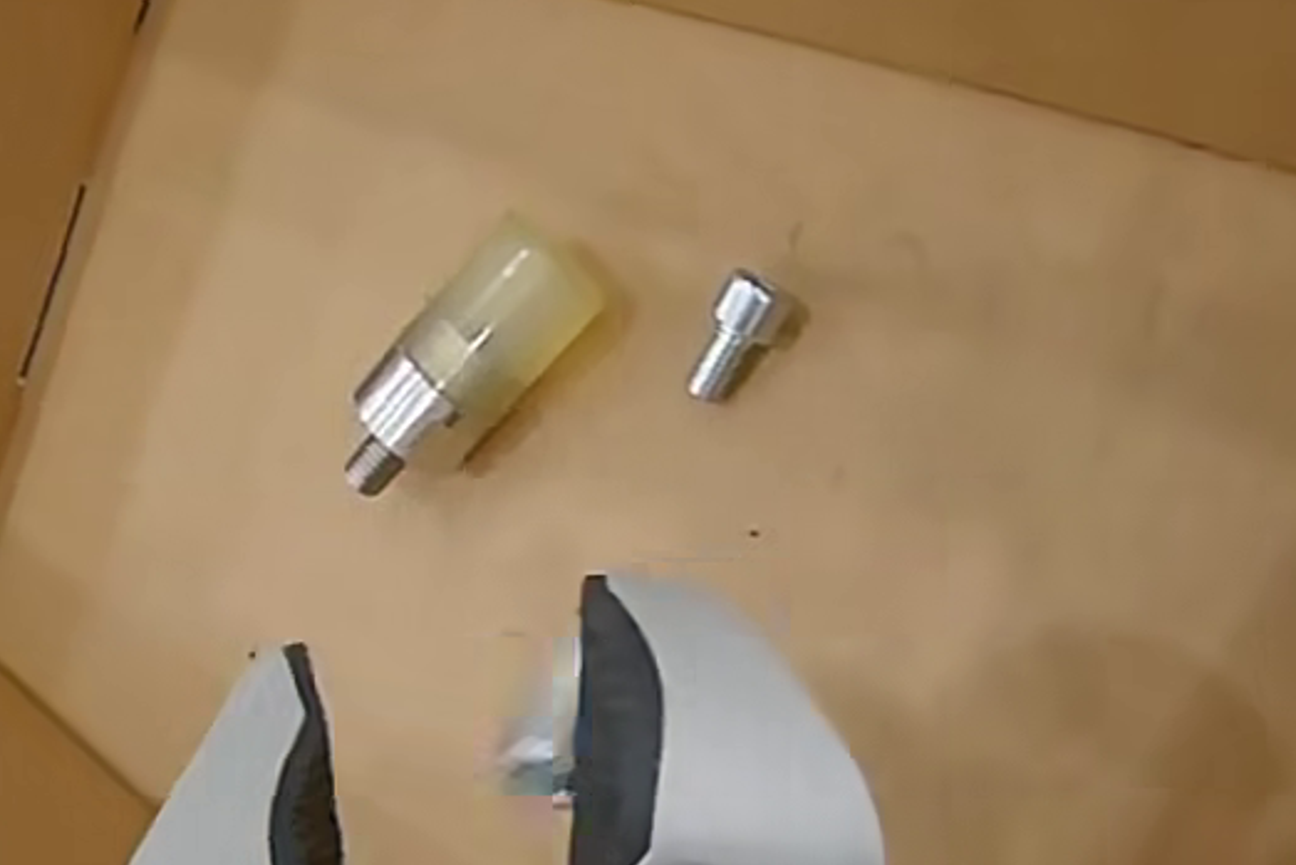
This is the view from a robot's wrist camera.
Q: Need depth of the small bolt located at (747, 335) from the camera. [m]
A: 0.204 meters or so.
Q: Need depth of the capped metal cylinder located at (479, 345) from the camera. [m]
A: 0.226 meters or so.
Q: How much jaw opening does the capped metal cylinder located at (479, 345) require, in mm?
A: roughly 26 millimeters
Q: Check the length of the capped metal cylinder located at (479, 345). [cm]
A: close to 6.4 centimeters
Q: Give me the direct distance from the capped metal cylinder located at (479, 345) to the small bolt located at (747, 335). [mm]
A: Somewhere around 52 millimeters.
